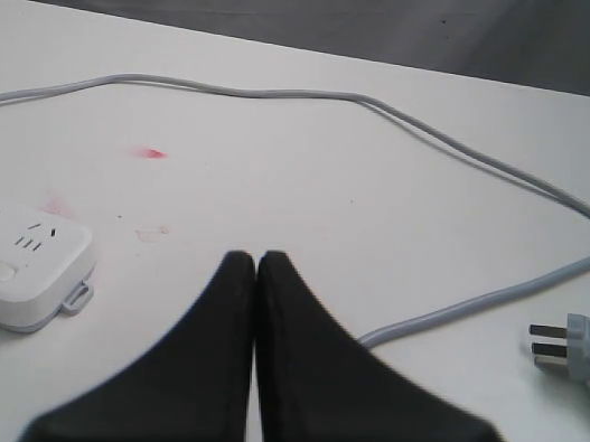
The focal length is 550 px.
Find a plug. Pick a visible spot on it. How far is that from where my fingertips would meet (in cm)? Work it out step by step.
Where the fingertips would meet: pixel (254, 321), depth ≈ 12.0 cm
Plug: pixel (571, 345), depth ≈ 28.9 cm
Forward = object depth − fingertip depth = 28.9 − 12.0 = 16.9 cm
Right of the fingertips ≈ 16.6 cm
Down from the fingertips ≈ 5.9 cm
Total distance = √(forward² + right² + down²) = √(16.9² + 16.6² + 5.9²) = 24.4 cm
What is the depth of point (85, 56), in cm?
65.3
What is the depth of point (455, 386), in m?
0.303
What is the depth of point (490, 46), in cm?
109.9
